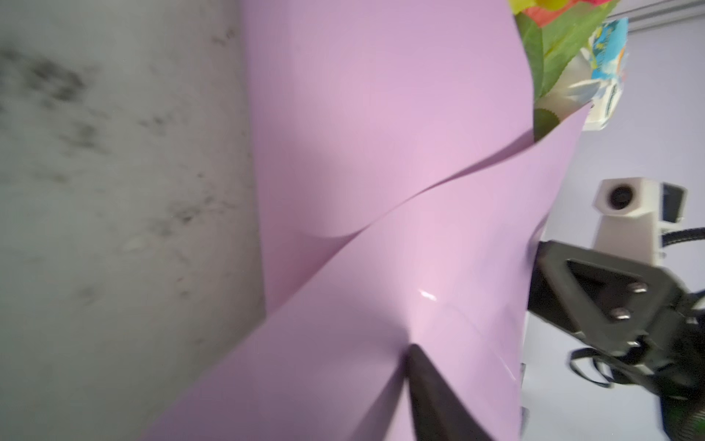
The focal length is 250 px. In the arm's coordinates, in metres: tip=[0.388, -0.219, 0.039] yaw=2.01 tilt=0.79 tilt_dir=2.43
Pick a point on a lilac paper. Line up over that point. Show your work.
Lilac paper: pixel (476, 216)
Spot straight below the gripper: (344, 361)
Error right in the image ≈ 0.047 m
Error up in the image ≈ 0.050 m
Image right, in the arm's axes = (cos(yaw), sin(yaw)) = (cos(2.01), sin(2.01)) = (-0.425, 0.905)
Image up, in the arm's axes = (-sin(yaw), cos(yaw)) = (-0.905, -0.425)
Move = error right * image right + error up * image up = 0.047 * (-0.425, 0.905) + 0.050 * (-0.905, -0.425) = (-0.065, 0.021) m
New position = tip + move = (0.388, -0.219) + (-0.065, 0.021) = (0.323, -0.198) m
Distance to move = sqrt((-0.065)^2 + 0.021^2) = 0.068 m
Already lined up (within 0.02 m)? 0.068 >= 0.02, so no
